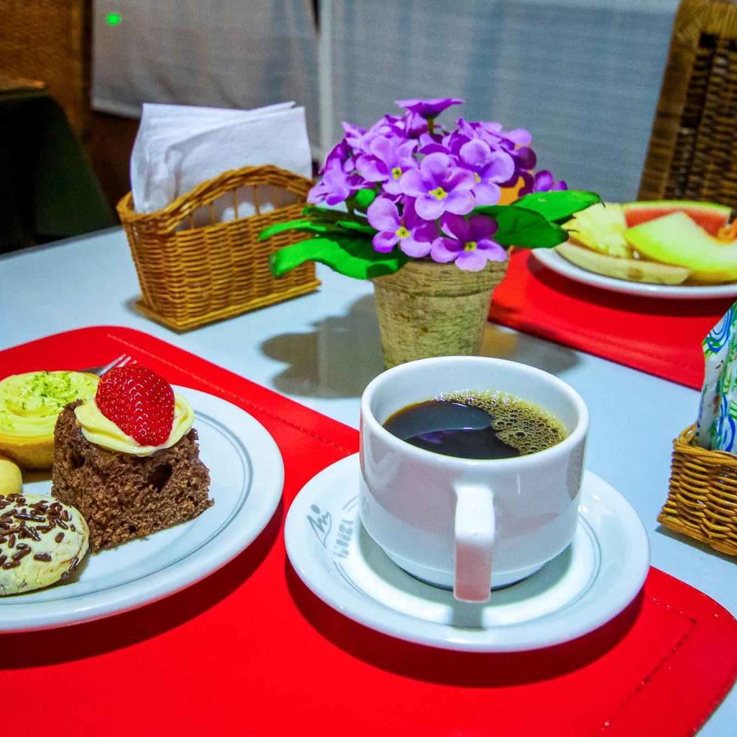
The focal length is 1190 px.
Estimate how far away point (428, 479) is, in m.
0.468
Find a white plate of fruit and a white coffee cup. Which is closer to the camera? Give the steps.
White plate of fruit: pixel (671, 251), depth ≈ 82.0 cm
White coffee cup: pixel (468, 494), depth ≈ 46.0 cm
Depths: 46.0 < 82.0
Closer to the camera: white coffee cup
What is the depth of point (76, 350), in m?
0.730
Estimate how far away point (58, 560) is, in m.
0.500
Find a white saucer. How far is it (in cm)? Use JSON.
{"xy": [438, 611], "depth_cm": 48.9}
